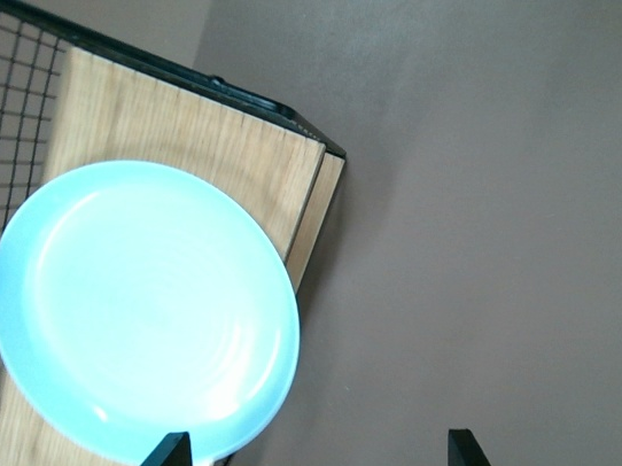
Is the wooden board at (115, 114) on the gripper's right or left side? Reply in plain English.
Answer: I'd say left.
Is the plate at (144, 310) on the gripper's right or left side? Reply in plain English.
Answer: I'd say left.
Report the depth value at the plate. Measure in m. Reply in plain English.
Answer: The plate sits about 0.266 m away.
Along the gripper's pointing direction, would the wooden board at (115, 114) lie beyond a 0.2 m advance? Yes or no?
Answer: no
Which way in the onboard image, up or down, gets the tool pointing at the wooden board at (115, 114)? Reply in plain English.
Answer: Up from the camera's view.
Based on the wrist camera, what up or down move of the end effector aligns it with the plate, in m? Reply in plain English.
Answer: Just 0.028 m up.
